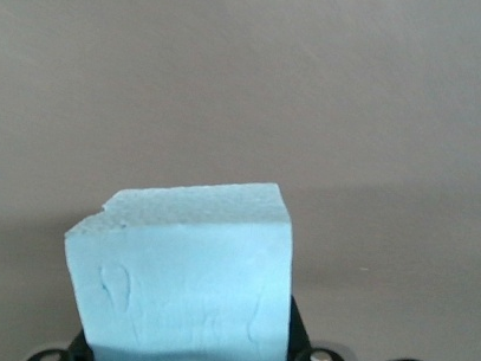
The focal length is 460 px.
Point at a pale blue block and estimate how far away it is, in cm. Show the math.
Location: (181, 270)
Edge pixels: (81, 321), (289, 312)
Size in pixels = √((289 - 81)² + (321 - 312)²) = 208 px
Physical size ≈ 5.6 cm
Depth = focal length · physical size / size in pixels = 460 · 5.6 / 208 = 12.4 cm
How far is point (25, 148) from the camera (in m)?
0.289
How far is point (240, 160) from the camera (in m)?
0.290
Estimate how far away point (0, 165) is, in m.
0.290
